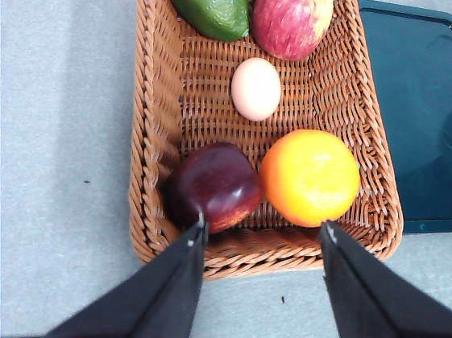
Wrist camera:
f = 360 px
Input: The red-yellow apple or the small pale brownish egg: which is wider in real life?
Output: The red-yellow apple
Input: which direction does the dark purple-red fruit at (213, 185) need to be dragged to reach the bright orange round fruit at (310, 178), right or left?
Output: Right
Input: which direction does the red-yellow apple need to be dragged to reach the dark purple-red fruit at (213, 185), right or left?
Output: Left
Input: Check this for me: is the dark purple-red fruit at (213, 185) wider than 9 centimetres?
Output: No
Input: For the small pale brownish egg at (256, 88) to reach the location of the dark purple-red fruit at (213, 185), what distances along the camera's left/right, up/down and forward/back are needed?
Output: Left: 2.6 centimetres / down: 7.4 centimetres / back: 6.1 centimetres
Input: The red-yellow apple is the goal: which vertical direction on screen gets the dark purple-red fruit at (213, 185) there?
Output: Up
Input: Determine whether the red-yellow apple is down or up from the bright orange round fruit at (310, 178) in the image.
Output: Up
